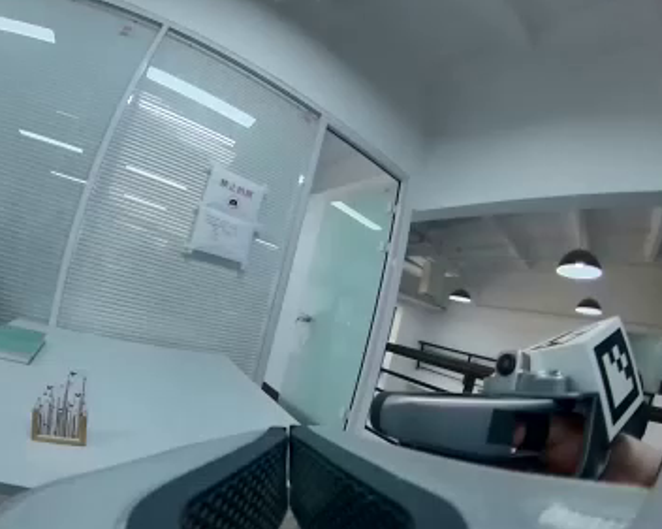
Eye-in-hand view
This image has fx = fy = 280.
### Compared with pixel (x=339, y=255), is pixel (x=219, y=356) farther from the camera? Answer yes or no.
no

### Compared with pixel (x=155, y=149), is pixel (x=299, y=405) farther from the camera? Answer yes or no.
yes

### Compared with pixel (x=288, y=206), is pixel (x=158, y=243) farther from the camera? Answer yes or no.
no

